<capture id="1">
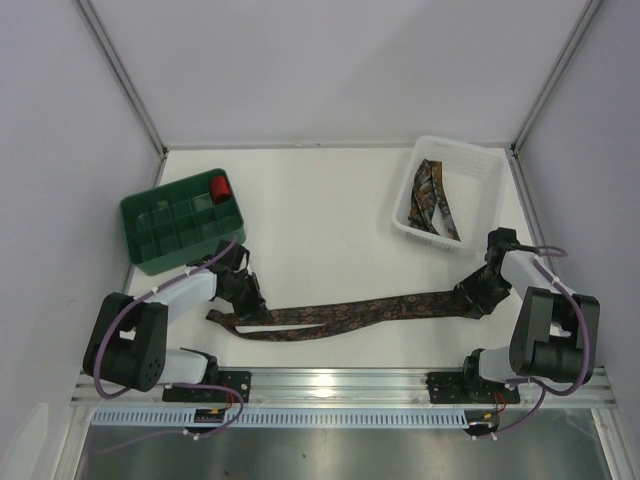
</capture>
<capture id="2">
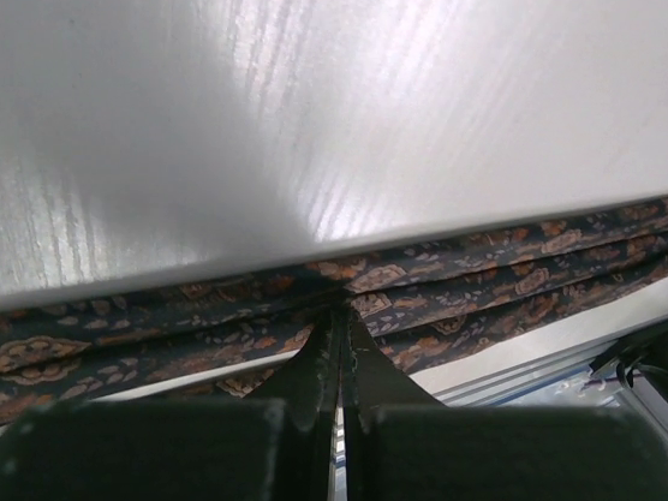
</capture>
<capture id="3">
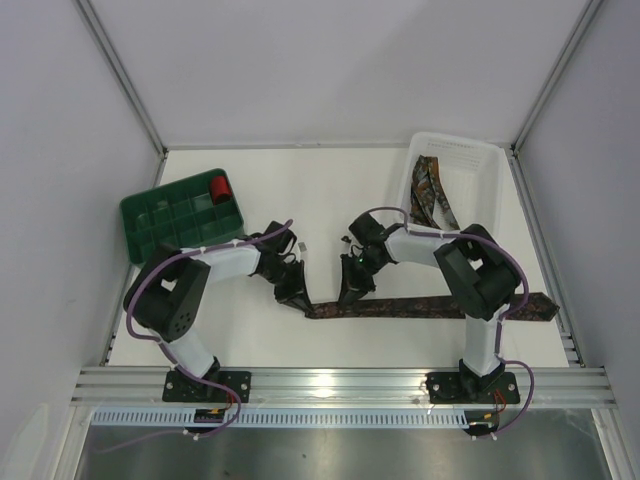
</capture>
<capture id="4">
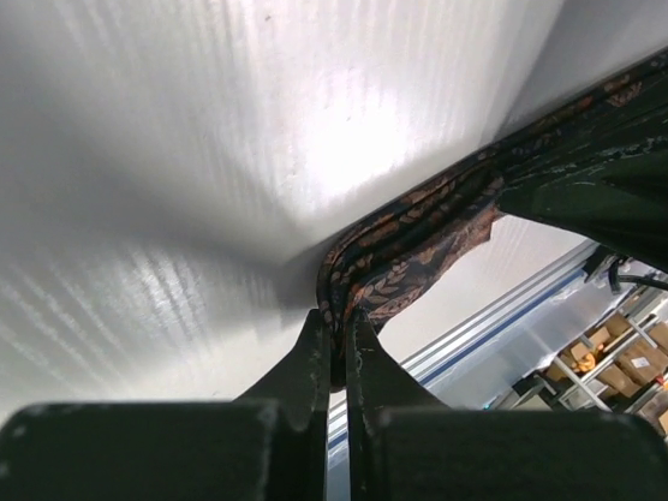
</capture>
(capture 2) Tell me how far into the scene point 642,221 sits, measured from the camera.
Roughly 21.0 cm.
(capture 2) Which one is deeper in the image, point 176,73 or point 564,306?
Point 564,306 is further.
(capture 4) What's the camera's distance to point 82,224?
8.6 cm.
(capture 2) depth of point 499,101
Roughly 11.1 cm.
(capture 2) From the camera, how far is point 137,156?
8.2 cm, roughly.
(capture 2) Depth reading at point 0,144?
Somewhere near 7.1 cm.
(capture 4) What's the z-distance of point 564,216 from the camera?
About 15.8 cm.
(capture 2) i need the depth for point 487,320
Estimated at 21.3 cm.
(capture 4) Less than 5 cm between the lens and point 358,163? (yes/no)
No
